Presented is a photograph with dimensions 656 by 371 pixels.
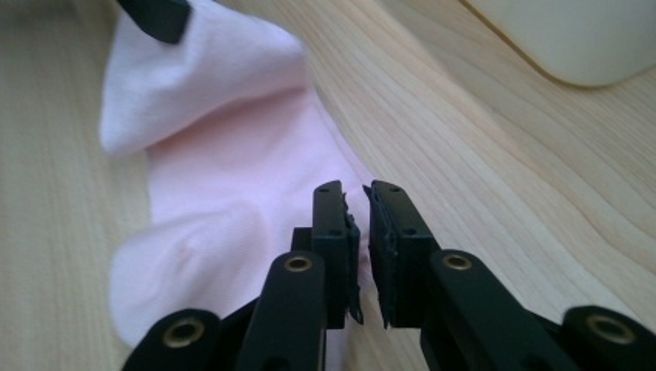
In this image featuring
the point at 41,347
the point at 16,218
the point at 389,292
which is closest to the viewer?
the point at 389,292

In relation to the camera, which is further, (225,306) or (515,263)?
(515,263)

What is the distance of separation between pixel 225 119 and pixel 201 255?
0.059m

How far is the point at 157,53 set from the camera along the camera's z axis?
0.327ft

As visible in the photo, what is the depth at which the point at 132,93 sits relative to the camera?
0.338 ft

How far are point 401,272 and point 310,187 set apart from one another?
0.178ft

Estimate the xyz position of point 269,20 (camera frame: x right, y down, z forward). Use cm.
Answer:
(-3.3, -9.5, 19.4)

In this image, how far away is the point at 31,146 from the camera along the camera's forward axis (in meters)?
0.156

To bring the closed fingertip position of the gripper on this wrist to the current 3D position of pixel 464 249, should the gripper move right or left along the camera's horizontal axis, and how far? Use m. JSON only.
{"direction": "right", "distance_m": 0.044}

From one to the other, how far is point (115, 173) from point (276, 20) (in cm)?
12.0

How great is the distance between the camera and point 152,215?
0.134 metres

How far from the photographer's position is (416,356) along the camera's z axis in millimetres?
112

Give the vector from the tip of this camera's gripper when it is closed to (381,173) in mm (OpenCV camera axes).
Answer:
(14, -11, 32)

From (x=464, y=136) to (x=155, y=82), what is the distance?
0.125 metres

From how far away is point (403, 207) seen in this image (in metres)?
0.079

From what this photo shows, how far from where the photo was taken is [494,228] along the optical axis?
0.132 metres

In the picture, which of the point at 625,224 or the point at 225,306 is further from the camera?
the point at 625,224

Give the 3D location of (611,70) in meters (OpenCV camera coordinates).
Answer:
(0.128, -0.052, 0.151)

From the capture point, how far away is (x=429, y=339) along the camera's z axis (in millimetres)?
68

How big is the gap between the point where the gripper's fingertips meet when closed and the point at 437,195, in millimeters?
45

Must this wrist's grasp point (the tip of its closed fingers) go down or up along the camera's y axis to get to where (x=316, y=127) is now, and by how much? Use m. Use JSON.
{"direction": "up", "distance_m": 0.029}

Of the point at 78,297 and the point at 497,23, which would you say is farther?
the point at 497,23

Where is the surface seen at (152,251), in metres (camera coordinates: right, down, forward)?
(-0.048, 0.018, 0.092)

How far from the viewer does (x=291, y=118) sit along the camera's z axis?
0.437 ft

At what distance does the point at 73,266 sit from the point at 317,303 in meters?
0.123

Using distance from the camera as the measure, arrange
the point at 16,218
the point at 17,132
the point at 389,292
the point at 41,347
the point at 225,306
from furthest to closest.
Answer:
the point at 17,132
the point at 16,218
the point at 41,347
the point at 225,306
the point at 389,292

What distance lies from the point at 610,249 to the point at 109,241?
0.195 metres
